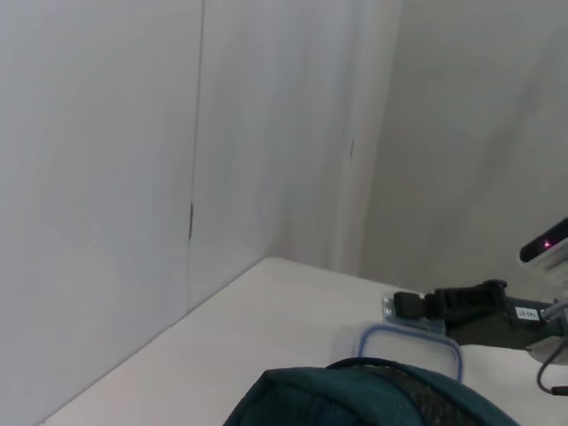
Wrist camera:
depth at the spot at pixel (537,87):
1.340 meters
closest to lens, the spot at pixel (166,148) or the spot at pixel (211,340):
The spot at pixel (166,148)
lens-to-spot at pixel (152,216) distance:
0.542 meters
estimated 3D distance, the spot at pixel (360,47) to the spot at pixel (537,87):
0.535 meters
